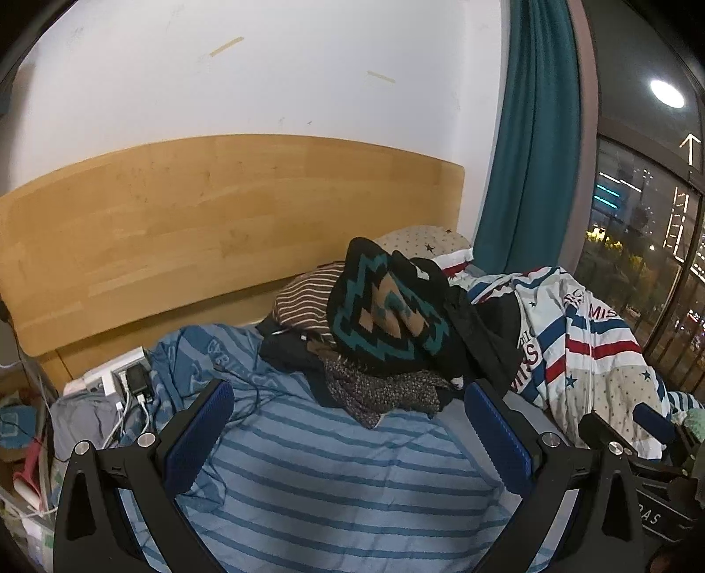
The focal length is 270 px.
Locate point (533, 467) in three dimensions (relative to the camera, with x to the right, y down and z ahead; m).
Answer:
(0.054, 0.050, 0.055)

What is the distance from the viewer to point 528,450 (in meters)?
0.060

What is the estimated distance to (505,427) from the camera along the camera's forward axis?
7.4 cm

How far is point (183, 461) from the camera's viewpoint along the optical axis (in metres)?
0.063

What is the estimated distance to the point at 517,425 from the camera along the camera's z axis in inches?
2.87

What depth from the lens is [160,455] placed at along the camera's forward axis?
56mm

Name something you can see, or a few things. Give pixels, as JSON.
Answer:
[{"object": "window", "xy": [639, 242]}]

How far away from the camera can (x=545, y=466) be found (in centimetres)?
5.1

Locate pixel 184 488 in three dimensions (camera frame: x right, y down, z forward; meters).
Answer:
(-0.054, 0.062, 0.060)

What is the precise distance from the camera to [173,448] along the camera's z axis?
6.0 centimetres

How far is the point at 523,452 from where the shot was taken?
6.0 cm
